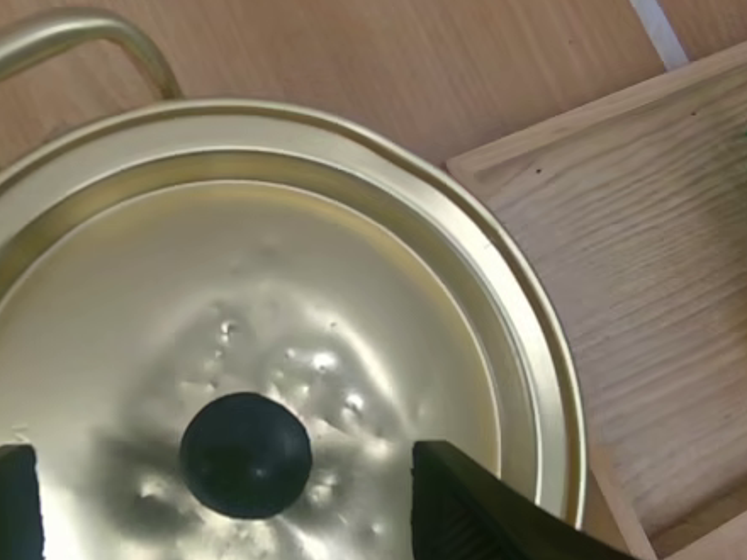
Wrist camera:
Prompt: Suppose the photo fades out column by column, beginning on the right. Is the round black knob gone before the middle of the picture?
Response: no

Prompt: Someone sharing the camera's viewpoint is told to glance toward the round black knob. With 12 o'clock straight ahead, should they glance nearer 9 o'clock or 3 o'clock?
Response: 9 o'clock

